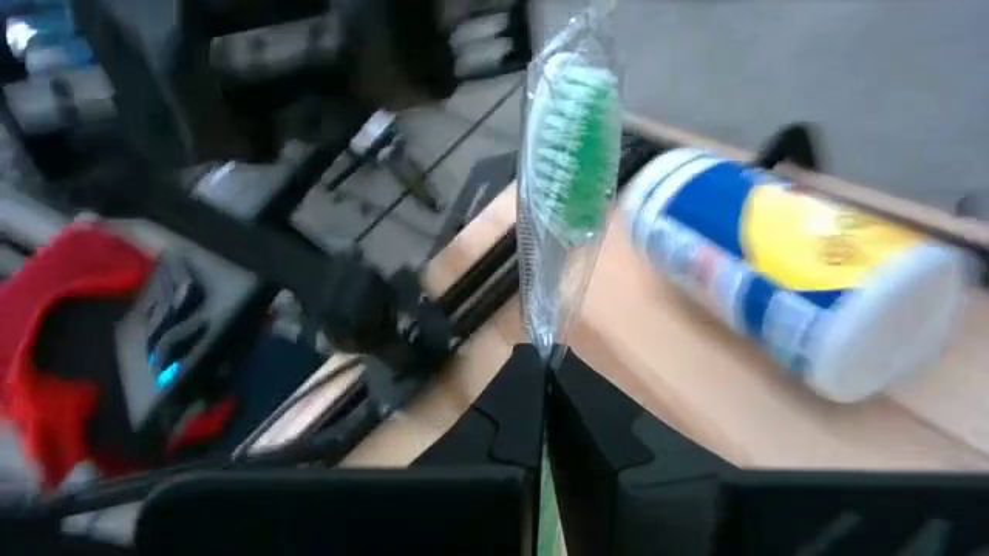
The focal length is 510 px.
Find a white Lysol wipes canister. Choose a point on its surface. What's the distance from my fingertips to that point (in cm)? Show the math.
Where the fingertips would meet: at (544, 366), depth ~ 10.9 cm
White Lysol wipes canister: at (822, 278), depth ~ 28.1 cm
Forward = object depth - fingertip depth = 28.1 - 10.9 = 17.2 cm
Right of the fingertips ~ 17.3 cm
Down from the fingertips ~ -2.0 cm
Straight-line distance = sqrt(forward**2 + right**2 + down**2) = sqrt(17.2**2 + 17.3**2 + (-2.0)**2) = 24.5 cm
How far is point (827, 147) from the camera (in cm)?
150.6
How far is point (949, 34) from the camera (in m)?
1.491
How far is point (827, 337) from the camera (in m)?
0.276
